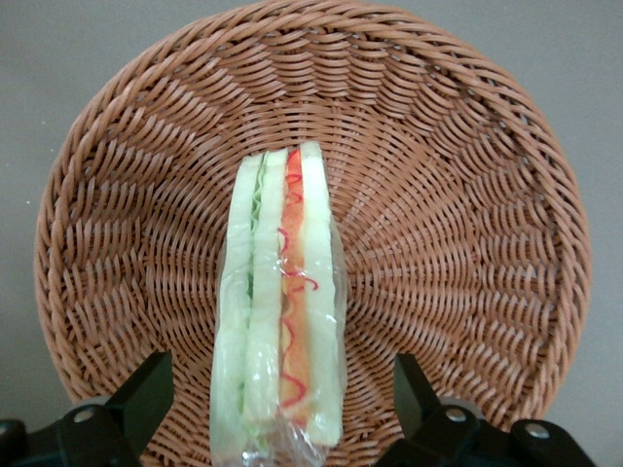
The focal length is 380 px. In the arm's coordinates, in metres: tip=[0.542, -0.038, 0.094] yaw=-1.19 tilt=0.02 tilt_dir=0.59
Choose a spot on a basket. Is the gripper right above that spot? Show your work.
Basket: pixel (467, 195)
Spot straight below the gripper: (286, 359)
Gap right in the picture ≈ 0.108 m
Gap up in the picture ≈ 0.066 m
Picture right, in the arm's axes = (cos(yaw), sin(yaw)) = (cos(-1.19), sin(-1.19)) = (0.372, -0.928)
Picture up, in the arm's axes = (-sin(yaw), cos(yaw)) = (0.928, 0.372)
Move = gap right × picture right + gap up × picture up = 0.108 × (0.372, -0.928) + 0.066 × (0.928, 0.372) = (0.101, -0.076) m
Goal = tip + move = (0.542, -0.038) + (0.101, -0.076) = (0.643, -0.114) m
Distance to move = √(0.101² + (-0.076)²) = 0.126 m
Lined up (within 0.02 m)? 0.126 ≥ 0.02, so no
